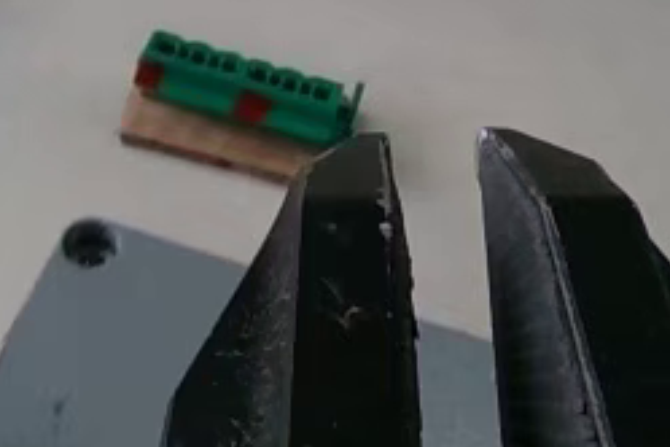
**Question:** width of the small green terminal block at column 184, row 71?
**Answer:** 1.4 centimeters

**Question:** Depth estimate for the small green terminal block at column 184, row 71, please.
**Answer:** 22.7 centimeters

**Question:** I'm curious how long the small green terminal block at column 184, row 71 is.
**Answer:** 4.8 centimeters

